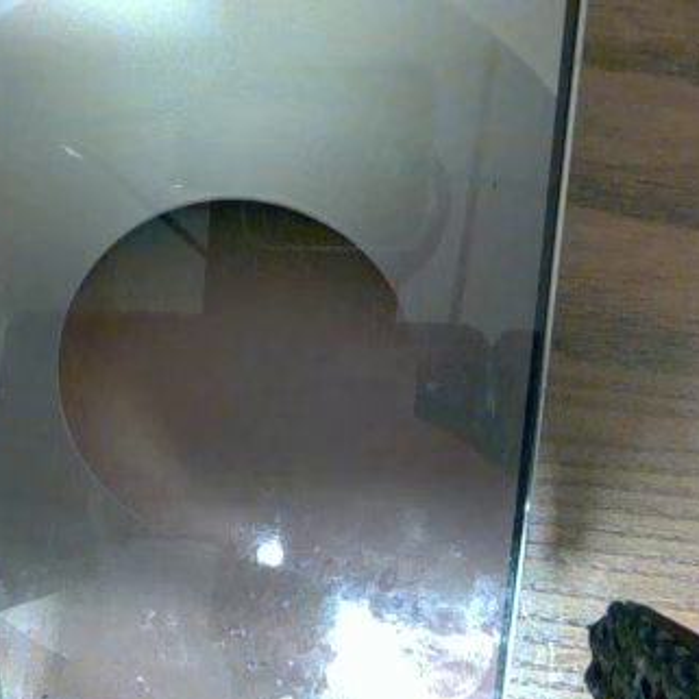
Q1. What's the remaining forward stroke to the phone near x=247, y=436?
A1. 12 millimetres

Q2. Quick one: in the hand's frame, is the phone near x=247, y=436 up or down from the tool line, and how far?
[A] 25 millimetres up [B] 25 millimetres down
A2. A

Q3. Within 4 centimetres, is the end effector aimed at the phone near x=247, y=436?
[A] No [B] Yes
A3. B

